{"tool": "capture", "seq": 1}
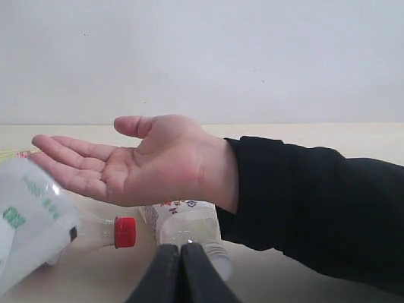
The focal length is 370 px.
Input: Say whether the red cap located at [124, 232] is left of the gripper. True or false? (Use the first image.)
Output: True
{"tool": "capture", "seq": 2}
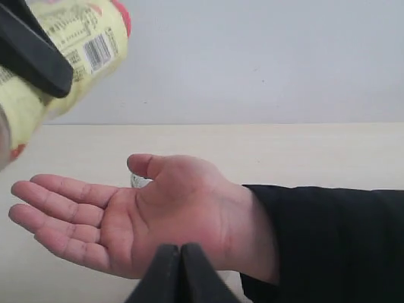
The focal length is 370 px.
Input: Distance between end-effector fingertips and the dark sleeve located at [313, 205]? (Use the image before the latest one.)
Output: 16.2 centimeters
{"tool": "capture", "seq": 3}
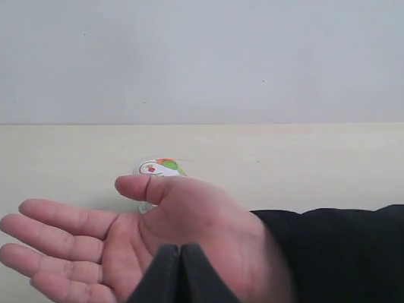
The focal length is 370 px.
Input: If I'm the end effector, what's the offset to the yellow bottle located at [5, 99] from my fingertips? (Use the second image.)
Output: 6.2 centimeters left / 4.9 centimeters up / 3.6 centimeters forward
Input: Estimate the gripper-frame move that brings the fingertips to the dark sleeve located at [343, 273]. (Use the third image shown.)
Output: 9.1 centimeters right / 5.2 centimeters down / 7.0 centimeters forward
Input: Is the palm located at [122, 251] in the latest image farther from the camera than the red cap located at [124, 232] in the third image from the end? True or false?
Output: False
